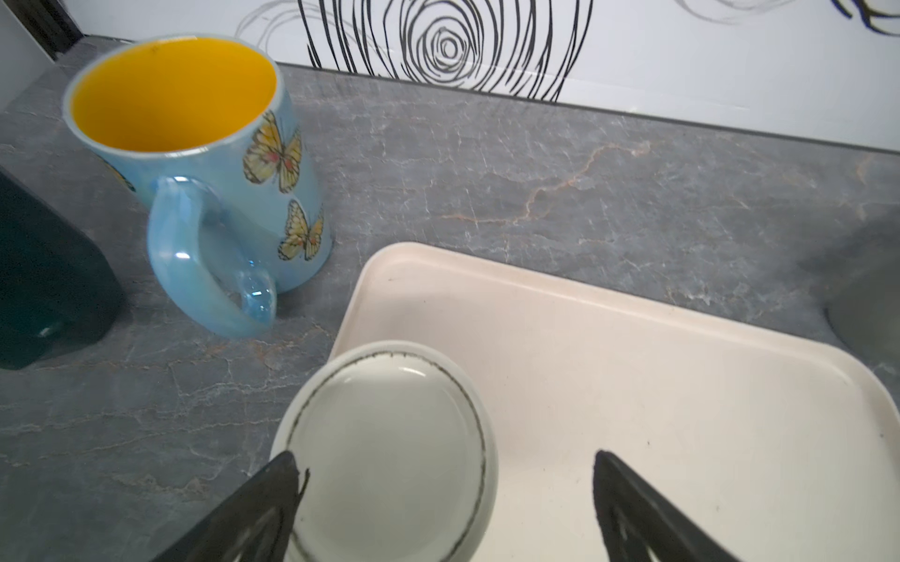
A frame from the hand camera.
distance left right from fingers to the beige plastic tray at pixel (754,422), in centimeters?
Right by 21.2 centimeters.
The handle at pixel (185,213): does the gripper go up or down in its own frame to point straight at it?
Up.
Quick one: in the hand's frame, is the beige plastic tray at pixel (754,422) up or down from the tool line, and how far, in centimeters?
Down by 8.6 centimeters.
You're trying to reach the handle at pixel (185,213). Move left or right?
Left.
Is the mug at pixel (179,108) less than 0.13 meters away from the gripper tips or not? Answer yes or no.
No.
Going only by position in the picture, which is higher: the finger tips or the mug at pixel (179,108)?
The mug at pixel (179,108).
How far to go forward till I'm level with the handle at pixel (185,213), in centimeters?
6.3 centimeters.
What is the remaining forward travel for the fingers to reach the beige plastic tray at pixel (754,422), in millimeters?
88 millimeters.
